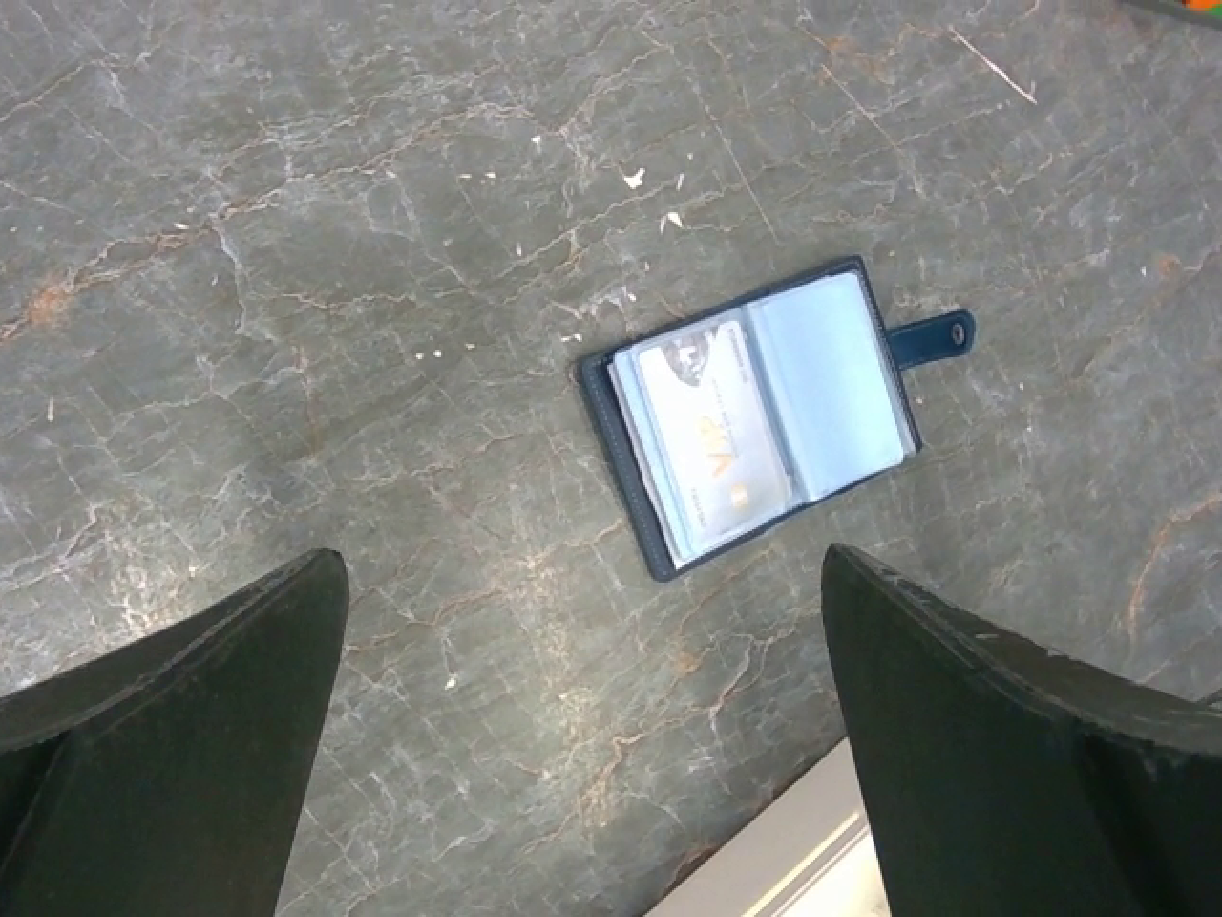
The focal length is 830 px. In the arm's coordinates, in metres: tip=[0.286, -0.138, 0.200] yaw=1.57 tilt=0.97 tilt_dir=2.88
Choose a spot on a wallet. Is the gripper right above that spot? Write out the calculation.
Wallet: pixel (749, 402)
Going straight down, the gripper lands at: (416, 527)
Error right in the image ≈ 0.146 m
Error up in the image ≈ 0.054 m
Image right, in the arm's axes = (cos(yaw), sin(yaw)) = (cos(1.57), sin(1.57)) = (0.001, 1.000)
Image up, in the arm's axes = (-sin(yaw), cos(yaw)) = (-1.000, 0.001)
Move = error right × image right + error up × image up = 0.146 × (0.001, 1.000) + 0.054 × (-1.000, 0.001) = (-0.054, 0.146) m
New position = tip + move = (0.286, -0.138) + (-0.054, 0.146) = (0.232, 0.008) m
Distance to move = √((-0.054)² + 0.146²) = 0.156 m
Lined up (within 0.02 m)? 0.156 ≥ 0.02, so no
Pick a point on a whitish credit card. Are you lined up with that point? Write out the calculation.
Whitish credit card: pixel (699, 381)
Going straight down, the gripper lands at: (416, 527)
Error right in the image ≈ 0.120 m
Error up in the image ≈ 0.062 m
Image right, in the arm's axes = (cos(yaw), sin(yaw)) = (cos(1.57), sin(1.57)) = (0.001, 1.000)
Image up, in the arm's axes = (-sin(yaw), cos(yaw)) = (-1.000, 0.001)
Move = error right × image right + error up × image up = 0.120 × (0.001, 1.000) + 0.062 × (-1.000, 0.001) = (-0.062, 0.120) m
New position = tip + move = (0.286, -0.138) + (-0.062, 0.120) = (0.224, -0.018) m
Distance to move = √((-0.062)² + 0.120²) = 0.135 m
Lined up (within 0.02 m)? 0.135 ≥ 0.02, so no
